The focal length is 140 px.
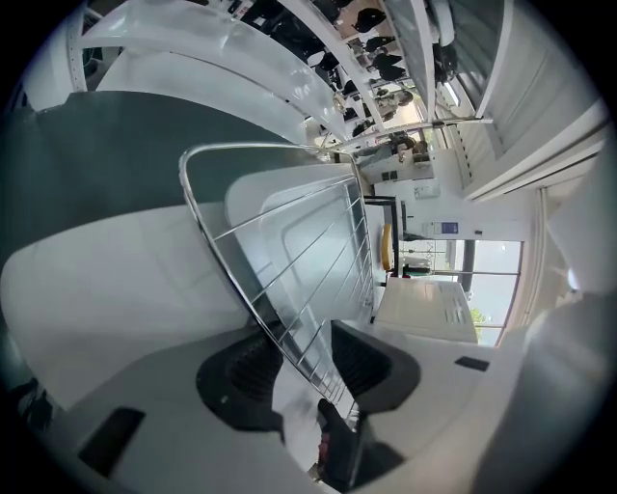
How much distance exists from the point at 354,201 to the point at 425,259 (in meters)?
4.22

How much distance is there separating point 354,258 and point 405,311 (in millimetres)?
248

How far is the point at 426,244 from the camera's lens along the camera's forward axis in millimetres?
3137

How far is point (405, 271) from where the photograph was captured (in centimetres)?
338.9

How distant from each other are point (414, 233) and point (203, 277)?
13.980 ft

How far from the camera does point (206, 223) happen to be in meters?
0.07

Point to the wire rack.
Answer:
(290, 250)

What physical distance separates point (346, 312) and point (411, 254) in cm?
415.7

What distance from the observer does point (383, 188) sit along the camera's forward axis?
11.178 ft

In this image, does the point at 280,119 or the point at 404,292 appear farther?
the point at 280,119

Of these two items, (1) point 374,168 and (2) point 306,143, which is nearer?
(2) point 306,143

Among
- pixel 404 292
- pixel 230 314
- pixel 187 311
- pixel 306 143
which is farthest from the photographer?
pixel 306 143

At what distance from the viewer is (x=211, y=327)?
7.4 cm

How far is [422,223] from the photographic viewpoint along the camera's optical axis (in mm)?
3084

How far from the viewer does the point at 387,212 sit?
1.35 m

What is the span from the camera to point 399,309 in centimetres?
33.9

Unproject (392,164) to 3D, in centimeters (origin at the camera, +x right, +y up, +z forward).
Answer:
(221.0, 219.9, 312.1)

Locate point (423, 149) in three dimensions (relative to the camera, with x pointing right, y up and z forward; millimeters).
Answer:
(2912, 2518, 2619)
